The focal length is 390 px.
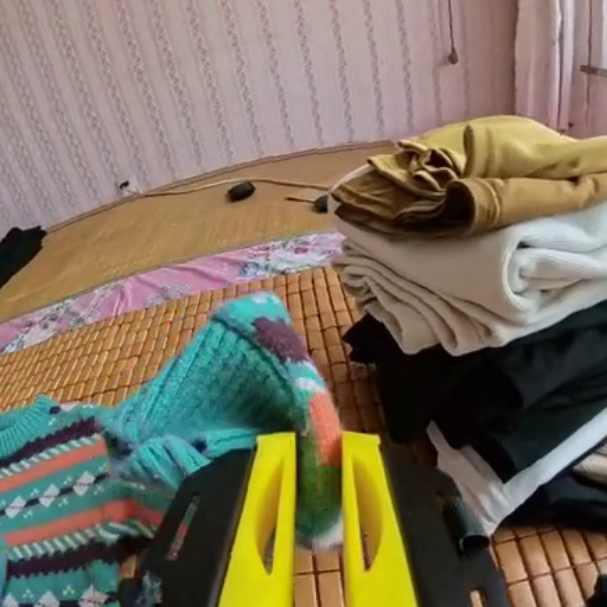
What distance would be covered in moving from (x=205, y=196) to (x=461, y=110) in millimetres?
1187

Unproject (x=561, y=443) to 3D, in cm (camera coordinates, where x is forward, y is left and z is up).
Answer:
(30.3, -24.6, -11.5)

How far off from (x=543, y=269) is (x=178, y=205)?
1.350 meters

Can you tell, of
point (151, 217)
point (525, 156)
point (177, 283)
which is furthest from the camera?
point (151, 217)

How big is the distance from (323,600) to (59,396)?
605 millimetres

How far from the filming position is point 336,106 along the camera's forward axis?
166.5 centimetres

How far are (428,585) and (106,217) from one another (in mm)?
1781

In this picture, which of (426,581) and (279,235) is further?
(279,235)

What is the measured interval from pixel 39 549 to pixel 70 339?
532 millimetres

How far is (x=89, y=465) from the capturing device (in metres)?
0.449

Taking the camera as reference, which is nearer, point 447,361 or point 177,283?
point 447,361

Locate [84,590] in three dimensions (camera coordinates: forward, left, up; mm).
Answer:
(301, 247, -285)

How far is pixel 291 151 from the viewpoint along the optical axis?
1.762m

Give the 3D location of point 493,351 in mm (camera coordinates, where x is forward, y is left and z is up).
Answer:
(300, -156, -32)

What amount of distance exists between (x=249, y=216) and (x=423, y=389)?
905 millimetres

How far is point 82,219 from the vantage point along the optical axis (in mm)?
1690

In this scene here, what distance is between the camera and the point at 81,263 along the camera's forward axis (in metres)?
1.183

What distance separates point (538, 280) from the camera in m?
0.272

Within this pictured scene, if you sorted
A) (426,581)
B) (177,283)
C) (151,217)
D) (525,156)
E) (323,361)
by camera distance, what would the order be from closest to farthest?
(426,581) → (525,156) → (323,361) → (177,283) → (151,217)

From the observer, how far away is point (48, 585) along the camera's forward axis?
1.023 ft

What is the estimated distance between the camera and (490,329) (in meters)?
0.284

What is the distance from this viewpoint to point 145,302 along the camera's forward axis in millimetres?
848

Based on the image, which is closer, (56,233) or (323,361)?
(323,361)
